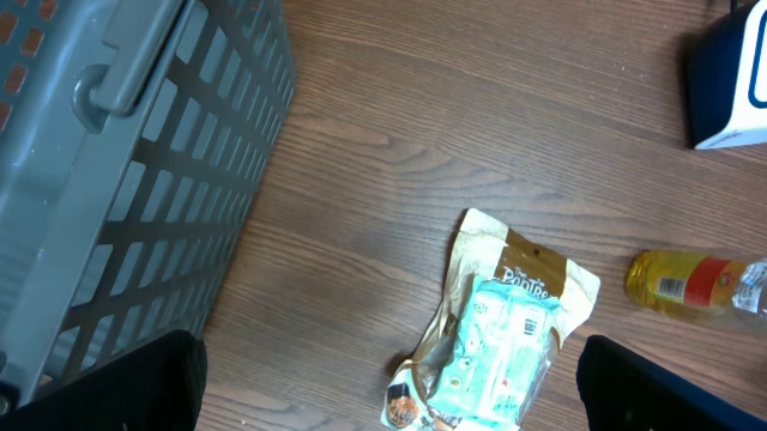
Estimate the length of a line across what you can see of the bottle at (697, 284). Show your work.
Actual size ≈ 5.9 cm
Edges: (694, 322), (701, 254)
Size in pixels = √((701 − 694)² + (322 − 254)²) = 68 px
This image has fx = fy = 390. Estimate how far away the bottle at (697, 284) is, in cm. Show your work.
Distance from the camera = focal length × actual size ÷ size in pixels = 390 × 5.9 ÷ 68 = 33.8 cm
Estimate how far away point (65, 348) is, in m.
0.163
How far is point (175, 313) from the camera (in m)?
0.279
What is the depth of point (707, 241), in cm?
39.6
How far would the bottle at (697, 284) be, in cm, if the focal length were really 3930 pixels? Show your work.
Distance from the camera = focal length × actual size ÷ size in pixels = 3930 × 5.9 ÷ 68 = 341.0 cm
